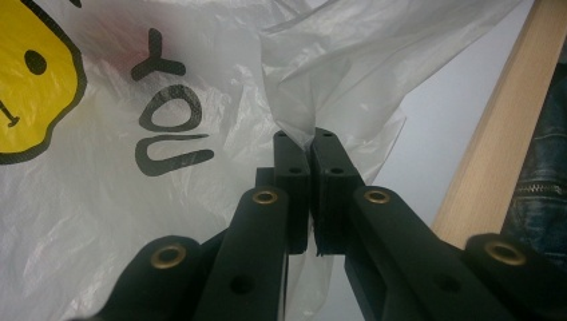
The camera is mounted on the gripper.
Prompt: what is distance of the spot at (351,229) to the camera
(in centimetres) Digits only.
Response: 7.7

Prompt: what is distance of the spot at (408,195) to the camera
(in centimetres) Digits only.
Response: 20.0

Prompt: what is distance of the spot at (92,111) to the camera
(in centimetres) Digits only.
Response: 22.7

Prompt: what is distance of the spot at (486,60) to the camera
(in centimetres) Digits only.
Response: 24.2

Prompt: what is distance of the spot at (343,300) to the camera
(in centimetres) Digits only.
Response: 17.6

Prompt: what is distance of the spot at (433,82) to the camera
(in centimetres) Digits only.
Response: 23.7

